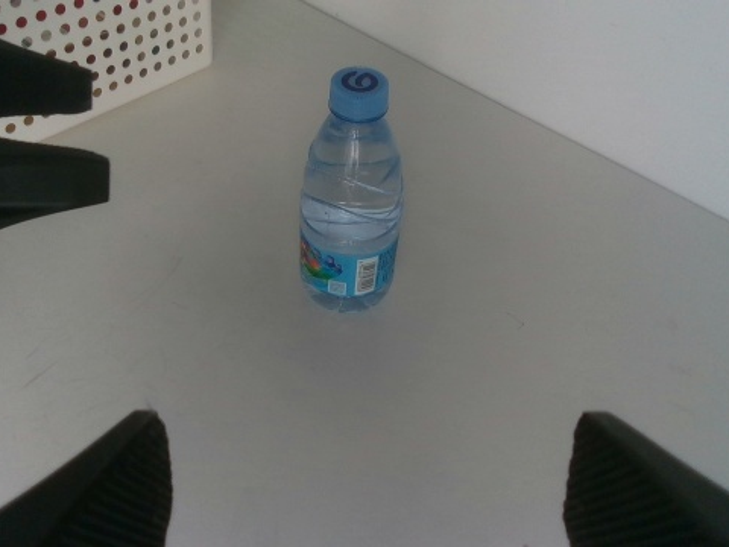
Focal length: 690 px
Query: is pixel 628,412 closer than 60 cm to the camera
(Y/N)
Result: Y
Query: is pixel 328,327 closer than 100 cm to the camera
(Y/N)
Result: Y
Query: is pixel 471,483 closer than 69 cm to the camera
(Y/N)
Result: Y
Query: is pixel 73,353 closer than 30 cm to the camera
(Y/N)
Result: N
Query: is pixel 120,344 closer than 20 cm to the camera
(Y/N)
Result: N
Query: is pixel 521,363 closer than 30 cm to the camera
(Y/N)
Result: N
